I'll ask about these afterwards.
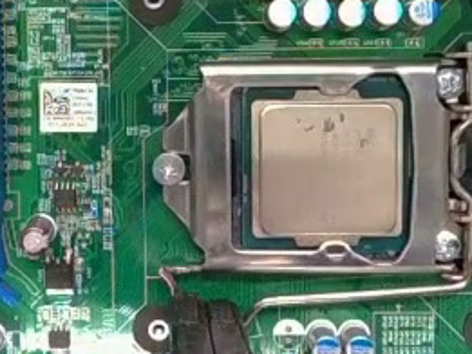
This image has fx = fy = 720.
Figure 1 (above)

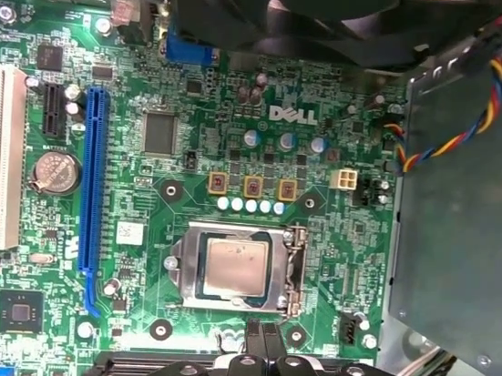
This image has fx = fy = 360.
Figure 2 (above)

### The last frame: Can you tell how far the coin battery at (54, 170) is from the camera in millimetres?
~178 mm

